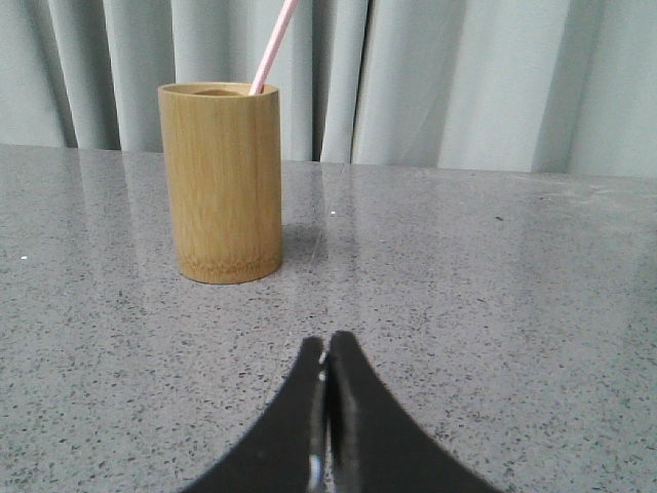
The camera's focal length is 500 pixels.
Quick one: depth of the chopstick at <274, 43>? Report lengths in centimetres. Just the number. 36.3
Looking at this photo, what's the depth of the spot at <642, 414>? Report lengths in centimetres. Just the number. 24.3
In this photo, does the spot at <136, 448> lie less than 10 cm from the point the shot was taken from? no
